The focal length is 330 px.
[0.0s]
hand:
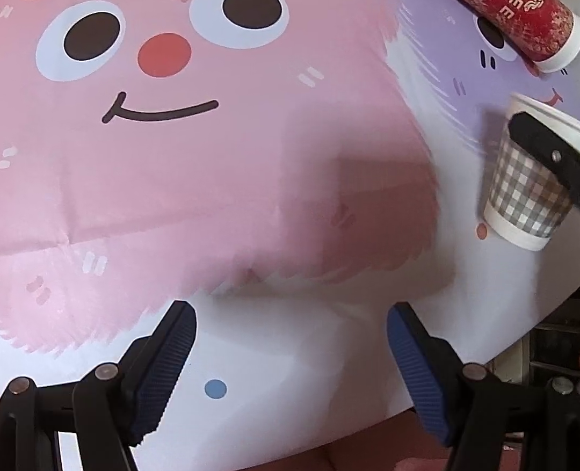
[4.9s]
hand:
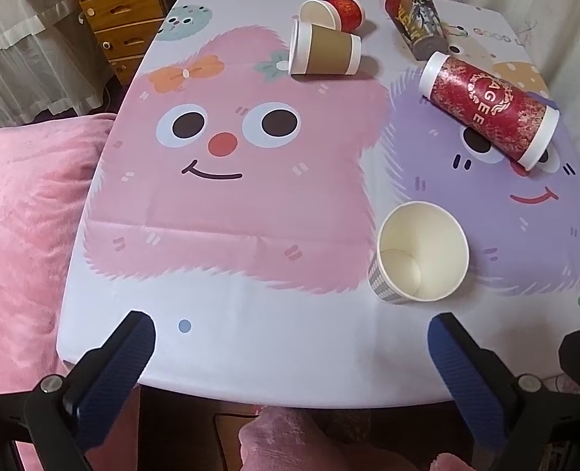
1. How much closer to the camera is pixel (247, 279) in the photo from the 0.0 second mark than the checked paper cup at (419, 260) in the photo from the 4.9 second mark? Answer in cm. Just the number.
11.6
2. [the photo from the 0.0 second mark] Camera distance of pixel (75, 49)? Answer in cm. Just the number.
15.8
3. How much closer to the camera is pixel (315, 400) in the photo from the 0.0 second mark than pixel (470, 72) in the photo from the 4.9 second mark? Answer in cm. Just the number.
12.0
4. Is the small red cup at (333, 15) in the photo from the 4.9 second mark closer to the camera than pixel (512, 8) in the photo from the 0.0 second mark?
No
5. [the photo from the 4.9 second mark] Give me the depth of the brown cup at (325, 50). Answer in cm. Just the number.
34.9
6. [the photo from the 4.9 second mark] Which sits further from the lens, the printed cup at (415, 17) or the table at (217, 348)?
printed cup
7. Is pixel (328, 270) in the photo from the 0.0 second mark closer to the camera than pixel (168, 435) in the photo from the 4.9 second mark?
Yes
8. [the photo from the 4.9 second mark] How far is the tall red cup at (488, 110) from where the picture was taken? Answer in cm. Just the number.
30.4
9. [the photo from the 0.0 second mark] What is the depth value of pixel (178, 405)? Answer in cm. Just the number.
16.8
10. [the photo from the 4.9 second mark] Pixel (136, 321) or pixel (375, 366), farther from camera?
pixel (375, 366)
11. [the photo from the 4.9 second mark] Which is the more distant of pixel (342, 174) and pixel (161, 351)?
pixel (342, 174)
